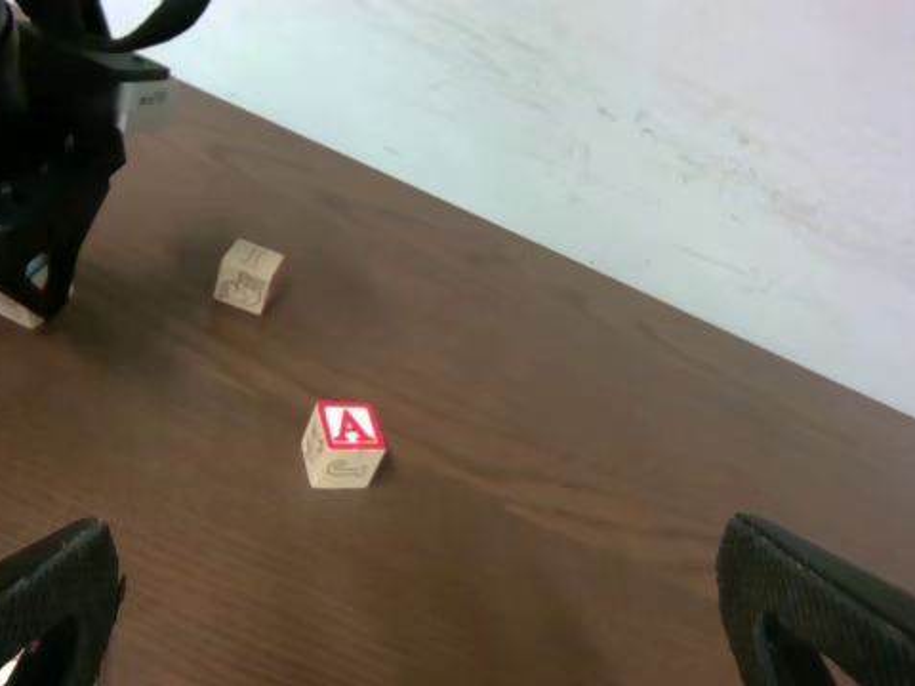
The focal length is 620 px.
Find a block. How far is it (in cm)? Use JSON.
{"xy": [344, 435], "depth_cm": 28.8}
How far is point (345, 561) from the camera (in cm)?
27.4
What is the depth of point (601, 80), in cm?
54.7
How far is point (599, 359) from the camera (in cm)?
48.5
